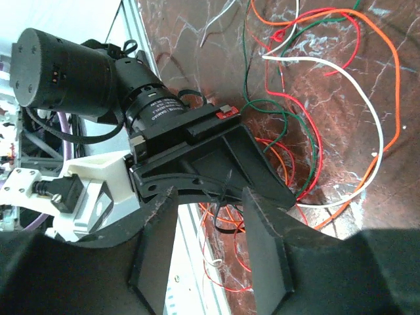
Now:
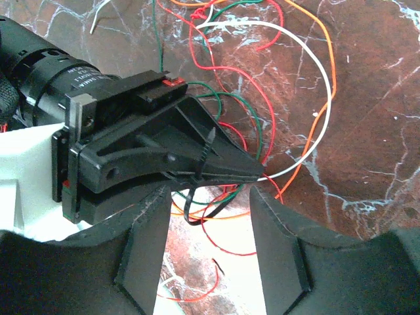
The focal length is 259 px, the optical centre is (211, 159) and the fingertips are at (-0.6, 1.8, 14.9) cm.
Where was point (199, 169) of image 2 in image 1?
[223, 192]
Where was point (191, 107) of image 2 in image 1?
[239, 135]
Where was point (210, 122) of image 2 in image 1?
[255, 149]
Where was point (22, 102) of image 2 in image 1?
[126, 121]
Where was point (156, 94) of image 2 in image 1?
[202, 128]
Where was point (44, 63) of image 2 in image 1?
[140, 97]
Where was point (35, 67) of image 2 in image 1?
[137, 98]
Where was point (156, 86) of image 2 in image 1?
[209, 119]
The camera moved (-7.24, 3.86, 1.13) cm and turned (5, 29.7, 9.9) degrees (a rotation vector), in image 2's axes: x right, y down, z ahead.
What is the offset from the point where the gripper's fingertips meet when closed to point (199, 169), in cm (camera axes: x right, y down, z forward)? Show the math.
In image 1: (223, 192)
Lens distortion: small
Corrected for the turn = (223, 192) rotated by (-5, -29.7, -9.9) degrees = (87, 231)
Shift in x = 87 - 199 = -112 px
Pixels from centre = 87 - 211 = -124 px
Depth = (focal length * move right - pixels from centre * move ahead) / shift = (259 * (-7.24) - (-124) * 1.13) / (-112) = (-1875.16 - (-140.12)) / (-112) = -1735.04 / (-112) = 15.5 cm
Right of the camera = (x - centre x) * depth / focal length = (199 - 211) * 15.5 / 259 = -0.7 cm
Down from the camera = (y - centre y) * depth / focal length = (169 - 159) * 15.5 / 259 = 0.6 cm
Offset = (right, down, depth) - fingertips = (-0.7, 0.6, 15.5) - (-0.6, 1.8, 14.9) = (-0.1, -1.2, 0.6) cm
Between the fingers? maybe
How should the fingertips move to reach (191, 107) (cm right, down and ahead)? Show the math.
In image 1: (239, 135)
Lens distortion: small
Corrected for the turn = (239, 135) rotated by (-5, -29.7, -9.9) degrees = (96, 165)
Shift in x = 96 - 191 = -95 px
Pixels from centre = 96 - 211 = -115 px
Depth = (focal length * move right - pixels from centre * move ahead) / shift = (259 * (-7.24) - (-115) * 1.13) / (-95) = (-1875.16 - (-129.95)) / (-95) = -1745.21 / (-95) = 18.4 cm
Right of the camera = (x - centre x) * depth / focal length = (191 - 211) * 18.4 / 259 = -1.4 cm
Down from the camera = (y - centre y) * depth / focal length = (107 - 159) * 18.4 / 259 = -3.7 cm
Offset = (right, down, depth) - fingertips = (-1.4, -3.7, 18.4) - (-0.6, 1.8, 14.9) = (-0.8, -5.5, 3.5) cm
Between the fingers? no
